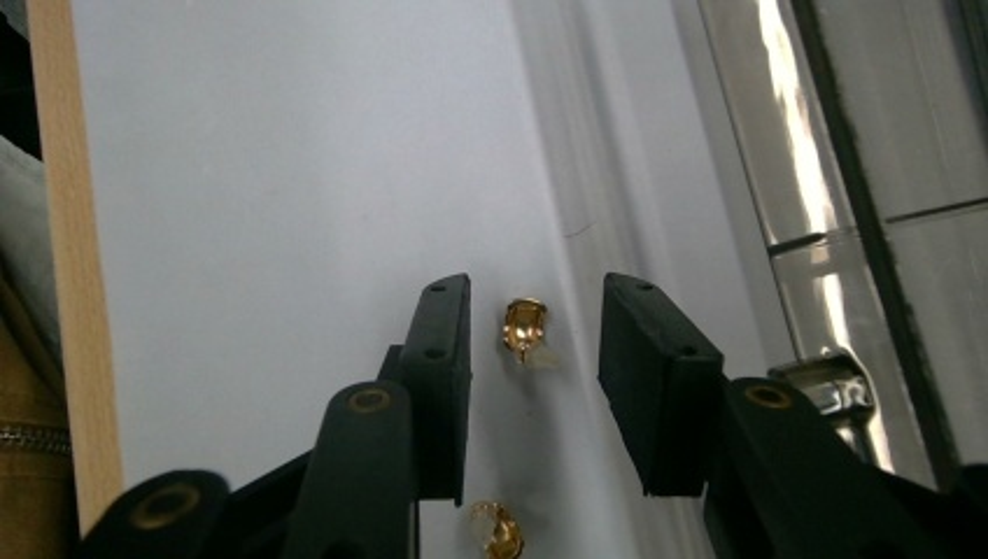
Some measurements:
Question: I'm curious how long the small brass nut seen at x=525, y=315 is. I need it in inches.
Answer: 0.6 in

